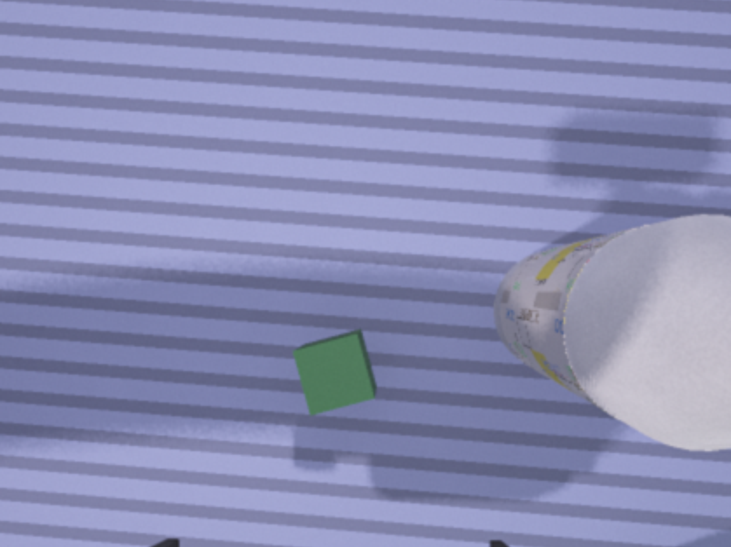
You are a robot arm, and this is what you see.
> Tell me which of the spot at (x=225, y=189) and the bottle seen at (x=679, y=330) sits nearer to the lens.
bottle seen at (x=679, y=330)
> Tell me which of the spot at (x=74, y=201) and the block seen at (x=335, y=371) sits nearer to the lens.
block seen at (x=335, y=371)
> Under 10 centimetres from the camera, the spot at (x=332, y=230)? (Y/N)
N
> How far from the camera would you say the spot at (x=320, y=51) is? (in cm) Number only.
24.1
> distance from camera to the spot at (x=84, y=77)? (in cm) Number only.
24.7
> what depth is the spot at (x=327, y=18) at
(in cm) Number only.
24.1
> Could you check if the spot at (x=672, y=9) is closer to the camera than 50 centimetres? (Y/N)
Y
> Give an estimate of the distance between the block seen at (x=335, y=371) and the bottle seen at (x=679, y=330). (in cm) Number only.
13.6
